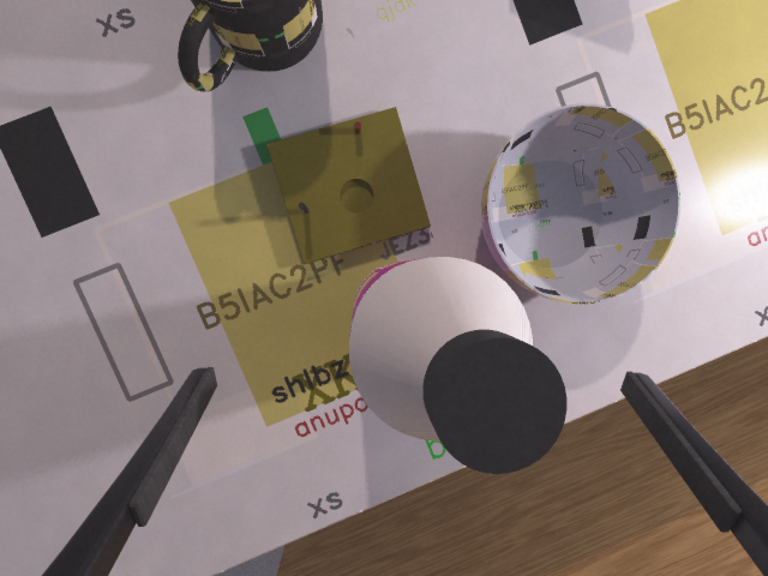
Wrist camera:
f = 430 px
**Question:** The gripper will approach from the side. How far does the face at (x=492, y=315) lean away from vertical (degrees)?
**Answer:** 26 degrees.

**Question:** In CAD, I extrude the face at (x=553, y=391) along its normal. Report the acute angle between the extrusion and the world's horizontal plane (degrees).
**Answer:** 90 degrees.

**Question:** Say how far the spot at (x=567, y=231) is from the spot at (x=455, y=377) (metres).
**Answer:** 0.252 m.

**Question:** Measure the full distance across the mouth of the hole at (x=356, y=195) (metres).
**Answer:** 0.023 m.

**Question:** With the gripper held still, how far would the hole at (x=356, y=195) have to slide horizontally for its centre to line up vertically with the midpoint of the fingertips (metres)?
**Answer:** 0.079 m.

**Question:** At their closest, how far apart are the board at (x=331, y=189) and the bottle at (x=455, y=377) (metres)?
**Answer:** 0.016 m.

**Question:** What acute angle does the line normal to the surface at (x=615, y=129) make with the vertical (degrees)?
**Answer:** 81 degrees.

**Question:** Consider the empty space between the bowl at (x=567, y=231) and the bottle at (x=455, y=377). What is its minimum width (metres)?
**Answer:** 0.032 m.

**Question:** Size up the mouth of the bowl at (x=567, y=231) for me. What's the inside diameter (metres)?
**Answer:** 0.117 m.

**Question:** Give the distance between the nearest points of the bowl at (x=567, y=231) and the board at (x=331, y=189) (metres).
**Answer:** 0.034 m.

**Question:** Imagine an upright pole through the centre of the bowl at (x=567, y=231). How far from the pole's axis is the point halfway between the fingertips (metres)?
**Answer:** 0.138 m.

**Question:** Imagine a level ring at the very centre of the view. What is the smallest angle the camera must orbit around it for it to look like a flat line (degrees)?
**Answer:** 86 degrees.

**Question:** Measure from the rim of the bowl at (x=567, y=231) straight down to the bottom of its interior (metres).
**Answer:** 0.047 m.

